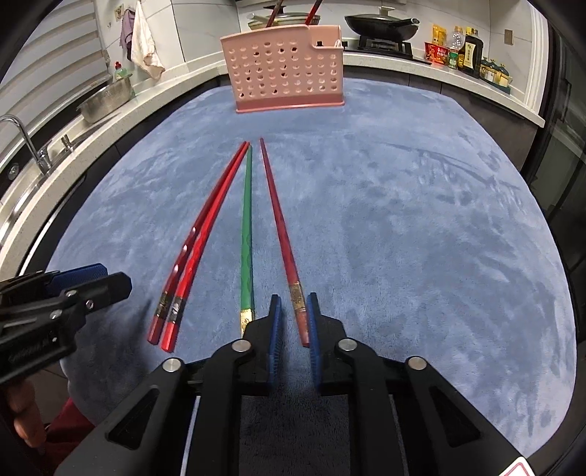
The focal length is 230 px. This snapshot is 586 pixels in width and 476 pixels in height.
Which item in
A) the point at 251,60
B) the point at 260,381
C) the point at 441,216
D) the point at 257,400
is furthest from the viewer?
the point at 251,60

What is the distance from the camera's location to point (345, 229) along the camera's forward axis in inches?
6.49

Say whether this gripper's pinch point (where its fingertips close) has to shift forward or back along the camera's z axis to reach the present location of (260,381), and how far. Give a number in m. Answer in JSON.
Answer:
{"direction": "back", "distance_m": 0.065}

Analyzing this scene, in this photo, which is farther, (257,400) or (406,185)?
(406,185)

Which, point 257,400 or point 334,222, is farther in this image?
point 334,222

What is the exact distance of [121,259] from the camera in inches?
6.80

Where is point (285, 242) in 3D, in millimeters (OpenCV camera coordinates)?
(-7, -3, 162)

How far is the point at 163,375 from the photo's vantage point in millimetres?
57

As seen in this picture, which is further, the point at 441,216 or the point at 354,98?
the point at 354,98

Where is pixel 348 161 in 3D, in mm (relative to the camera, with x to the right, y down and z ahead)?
(55, -87, 216)

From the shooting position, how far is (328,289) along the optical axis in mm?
139

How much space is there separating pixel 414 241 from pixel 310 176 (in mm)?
111

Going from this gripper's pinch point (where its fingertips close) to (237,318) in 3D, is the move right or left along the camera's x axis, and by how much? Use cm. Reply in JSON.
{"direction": "left", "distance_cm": 3.7}

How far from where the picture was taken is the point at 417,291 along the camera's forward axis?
129 millimetres

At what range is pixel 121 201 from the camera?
23.2 centimetres

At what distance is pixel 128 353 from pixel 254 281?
115mm

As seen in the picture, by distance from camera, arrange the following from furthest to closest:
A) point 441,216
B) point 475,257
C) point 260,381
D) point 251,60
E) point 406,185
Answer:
point 251,60
point 406,185
point 441,216
point 475,257
point 260,381

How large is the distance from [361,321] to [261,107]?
0.352 metres

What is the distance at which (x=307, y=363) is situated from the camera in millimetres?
113

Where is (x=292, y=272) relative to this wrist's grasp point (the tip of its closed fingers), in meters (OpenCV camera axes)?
(-0.003, -0.020, 0.017)

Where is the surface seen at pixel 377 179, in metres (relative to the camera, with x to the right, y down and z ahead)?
(0.077, -0.062, 0.195)

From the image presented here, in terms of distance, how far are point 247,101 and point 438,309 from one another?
0.383m

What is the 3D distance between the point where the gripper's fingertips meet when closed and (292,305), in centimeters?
0.6

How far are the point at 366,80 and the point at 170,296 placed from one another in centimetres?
57.9

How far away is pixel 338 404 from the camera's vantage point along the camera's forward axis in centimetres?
9.7

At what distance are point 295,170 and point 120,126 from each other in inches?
17.82

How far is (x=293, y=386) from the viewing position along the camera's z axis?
0.106m
